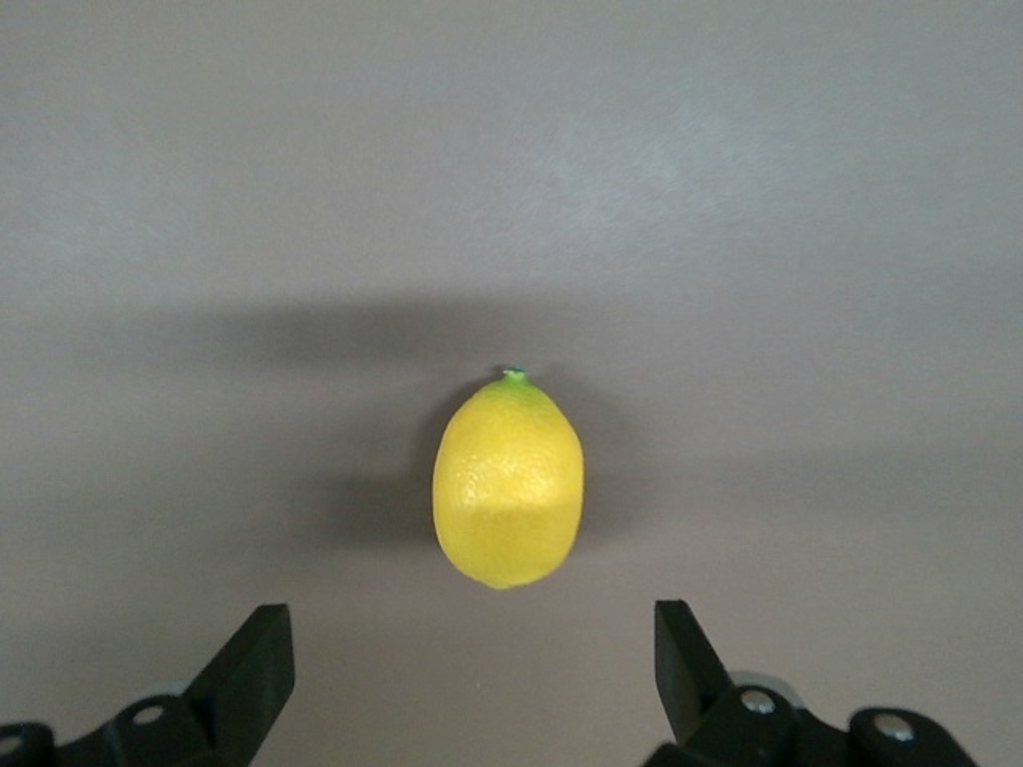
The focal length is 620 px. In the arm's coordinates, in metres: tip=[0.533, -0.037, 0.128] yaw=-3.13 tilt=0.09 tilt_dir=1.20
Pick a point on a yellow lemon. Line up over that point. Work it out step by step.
Yellow lemon: at (509, 483)
Where the gripper would land: (489, 517)
Offset right in the image ≈ 0.007 m
Offset up in the image ≈ 0.013 m
Image right, in the arm's axes = (cos(yaw), sin(yaw)) = (cos(-3.13), sin(-3.13)) = (-1.000, -0.012)
Image up, in the arm's axes = (-sin(yaw), cos(yaw)) = (0.012, -1.000)
Move = offset right × image right + offset up × image up = 0.007 × (-1.000, -0.012) + 0.013 × (0.012, -1.000) = (-0.007, -0.013) m
Target = tip + move = (0.533, -0.037) + (-0.007, -0.013) = (0.526, -0.050) m
Length of the move = √((-0.007)² + (-0.013)²) = 0.015 m
Lined up before moving (within 0.02 m)? 0.015 < 0.02, so yes
